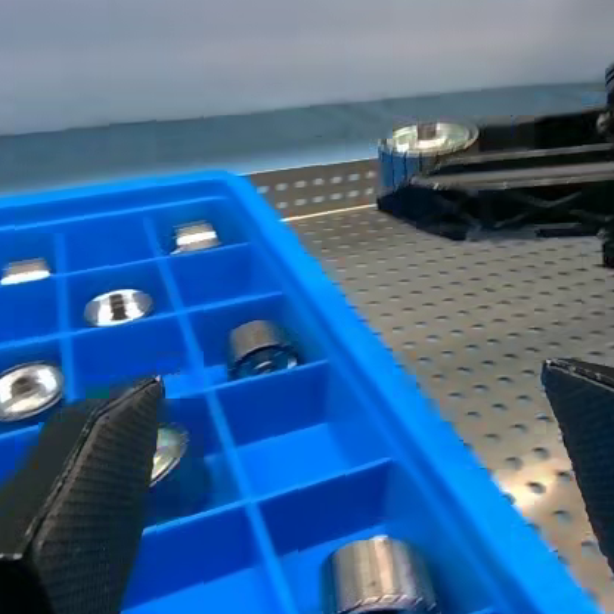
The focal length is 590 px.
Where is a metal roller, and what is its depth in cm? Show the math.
Position in the image: (378, 595)
Endpoints: (324, 610), (429, 575)
Span in the image = √((429 - 324)² + (610 - 575)²) = 111 px
True span ≈ 3.1 cm
Distance from the camera = focal length · true span / span in the image = 590 · 3.1 / 111 = 16.5 cm
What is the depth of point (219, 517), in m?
0.172
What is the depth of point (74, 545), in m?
0.068
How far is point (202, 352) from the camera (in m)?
0.262
